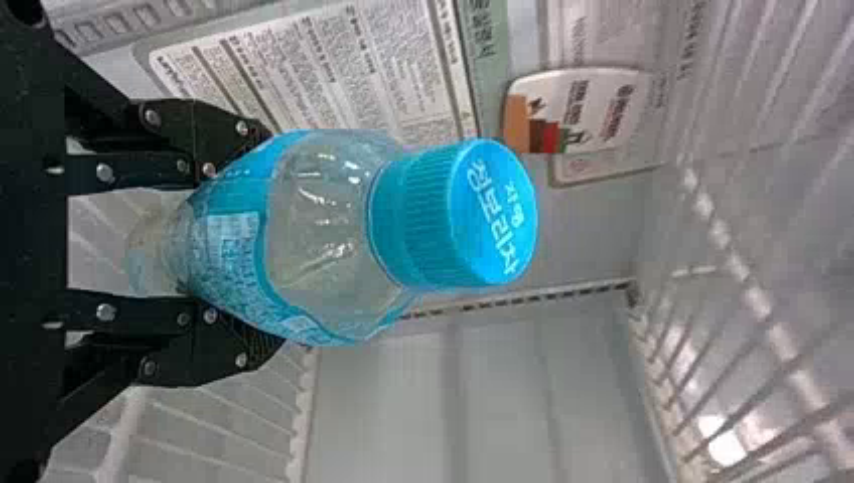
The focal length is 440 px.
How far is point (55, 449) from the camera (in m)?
0.172
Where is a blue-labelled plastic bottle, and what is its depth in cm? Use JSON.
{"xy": [339, 224], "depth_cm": 10.3}
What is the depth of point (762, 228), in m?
0.161
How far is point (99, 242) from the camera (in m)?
0.204
